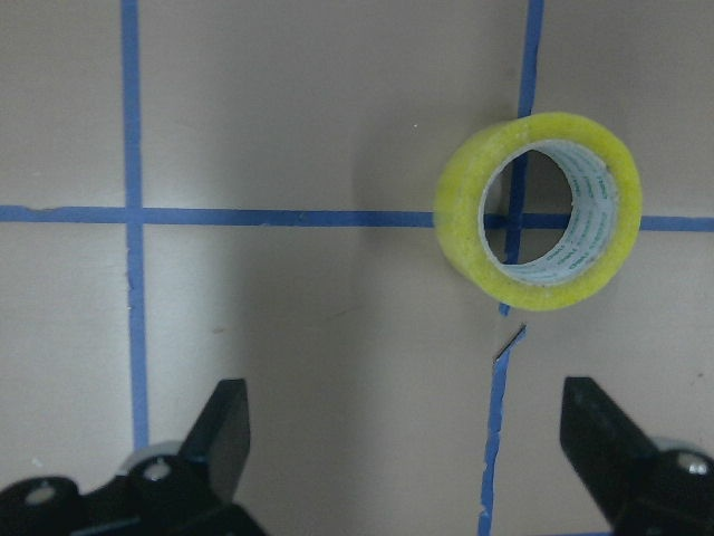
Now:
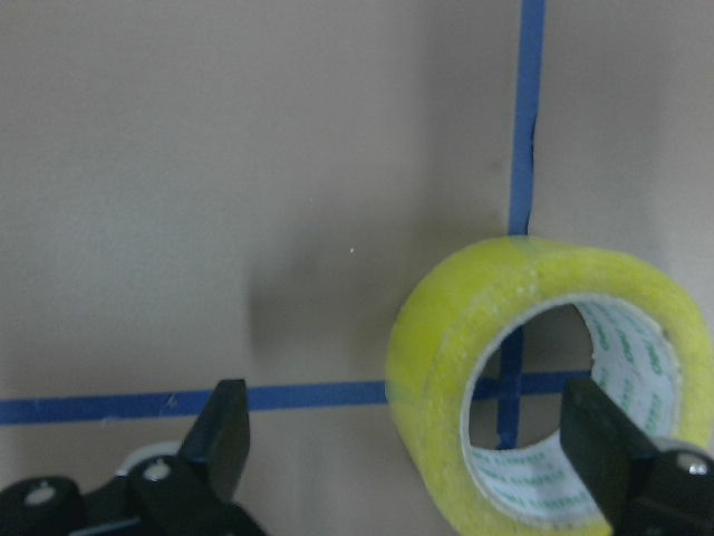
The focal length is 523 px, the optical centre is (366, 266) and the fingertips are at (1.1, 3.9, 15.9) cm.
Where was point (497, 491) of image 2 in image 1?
[499, 264]
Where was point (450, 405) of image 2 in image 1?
[472, 202]
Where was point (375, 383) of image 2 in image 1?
[426, 213]
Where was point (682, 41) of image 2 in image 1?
out of view
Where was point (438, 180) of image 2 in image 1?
[472, 81]
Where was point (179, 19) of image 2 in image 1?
out of view
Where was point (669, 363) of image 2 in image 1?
[610, 188]
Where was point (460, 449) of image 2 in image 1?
[477, 230]
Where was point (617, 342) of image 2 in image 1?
[585, 186]
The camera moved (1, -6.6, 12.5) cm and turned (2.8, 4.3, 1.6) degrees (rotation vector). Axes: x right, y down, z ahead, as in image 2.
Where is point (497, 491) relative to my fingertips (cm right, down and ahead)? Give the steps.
In image 1: (499, 264)
Lens distortion: small
With the camera's turn undone = (499, 264) rotated by (-2.8, -4.3, -1.6) degrees = (458, 286)
Disparity in y = 286 - 491 = -205 px
Pixels from centre = 286 - 266 = 20 px
Depth = (focal length * move down - pixels from centre * move ahead) / disparity = (523 * (-6.6) - 20 * 12.5) / (-205) = (-3451.8 - 250) / (-205) = -3701.8 / (-205) = 18.1 cm
Right of the camera = (x - centre x) * depth / focal length = (497 - 366) * 18.1 / 523 = 4.5 cm
Down from the camera = (y - centre y) * depth / focal length = (491 - 266) * 18.1 / 523 = 7.8 cm
Offset = (right, down, depth) - fingertips = (4.5, 7.8, 18.1) - (1.1, 3.9, 15.9) = (3.4, 3.9, 2.2) cm
Would closing now pinch that exact spot? no
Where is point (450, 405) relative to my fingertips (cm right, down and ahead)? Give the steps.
In image 1: (472, 202)
Lens distortion: small
With the camera's turn undone = (472, 202) rotated by (-2.8, -4.3, -1.6) degrees = (430, 226)
Disparity in y = 226 - 405 = -179 px
Pixels from centre = 226 - 266 = -40 px
Depth = (focal length * move down - pixels from centre * move ahead) / disparity = (523 * (-6.6) - (-40) * 12.5) / (-179) = (-3451.8 - (-500)) / (-179) = -2951.8 / (-179) = 16.5 cm
Right of the camera = (x - centre x) * depth / focal length = (450 - 366) * 16.5 / 523 = 2.7 cm
Down from the camera = (y - centre y) * depth / focal length = (405 - 266) * 16.5 / 523 = 4.4 cm
Offset = (right, down, depth) - fingertips = (2.7, 4.4, 16.5) - (1.1, 3.9, 15.9) = (1.6, 0.5, 0.6) cm
Would closing now pinch that exact spot? yes
